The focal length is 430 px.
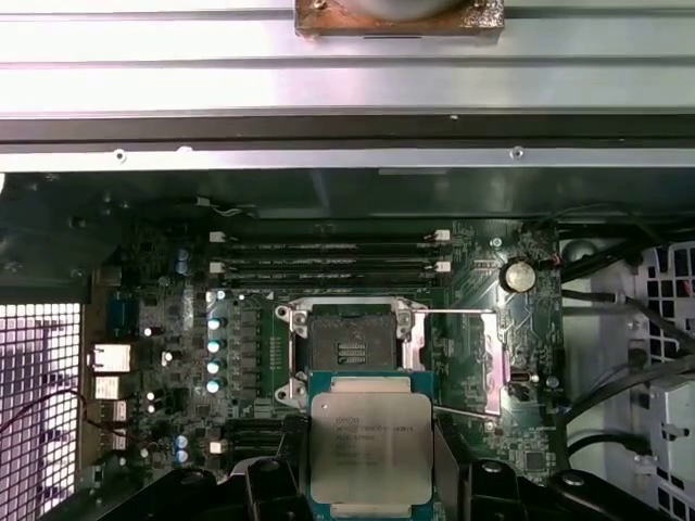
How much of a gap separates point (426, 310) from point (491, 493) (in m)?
0.19

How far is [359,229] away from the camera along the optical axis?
295 mm

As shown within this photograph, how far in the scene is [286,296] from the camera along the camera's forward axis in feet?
0.96

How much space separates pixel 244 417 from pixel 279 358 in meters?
0.04

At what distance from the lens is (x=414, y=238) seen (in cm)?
29.3

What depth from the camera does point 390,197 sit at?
0.795 feet

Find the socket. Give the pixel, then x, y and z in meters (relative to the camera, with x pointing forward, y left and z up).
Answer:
[349, 347], at (0.288, -0.003, -0.055)

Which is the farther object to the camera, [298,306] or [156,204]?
[298,306]

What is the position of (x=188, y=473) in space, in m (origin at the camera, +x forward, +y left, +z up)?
(0.105, 0.038, -0.051)

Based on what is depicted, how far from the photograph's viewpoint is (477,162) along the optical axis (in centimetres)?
14.7

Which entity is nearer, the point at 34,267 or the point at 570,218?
the point at 34,267

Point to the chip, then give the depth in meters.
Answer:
(370, 450), 0.149 meters

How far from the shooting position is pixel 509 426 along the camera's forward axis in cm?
28.7

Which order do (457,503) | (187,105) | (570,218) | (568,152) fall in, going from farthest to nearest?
(187,105) → (570,218) → (568,152) → (457,503)

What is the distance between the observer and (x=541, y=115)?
5.78 inches

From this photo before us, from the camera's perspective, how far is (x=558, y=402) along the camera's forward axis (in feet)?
0.92

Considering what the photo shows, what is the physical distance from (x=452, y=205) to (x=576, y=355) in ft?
0.47

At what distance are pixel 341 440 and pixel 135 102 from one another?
11.70 inches

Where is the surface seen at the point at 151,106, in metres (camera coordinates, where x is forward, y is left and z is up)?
(0.323, 0.146, 0.119)
